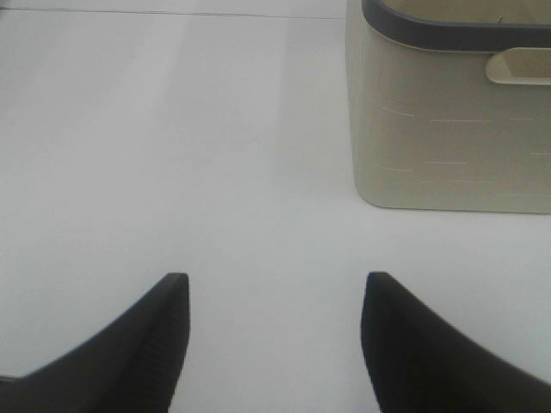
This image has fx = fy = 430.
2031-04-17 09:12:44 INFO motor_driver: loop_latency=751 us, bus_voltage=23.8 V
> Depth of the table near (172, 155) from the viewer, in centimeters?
49.1 centimetres
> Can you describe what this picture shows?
A beige plastic container with a dark rim stands on a plain pale surface, with two dark gripper fingers reaching in from the bottom of the view.
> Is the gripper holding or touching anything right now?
No, nothing.
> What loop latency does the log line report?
The log line reports a loop latency of 751 us.
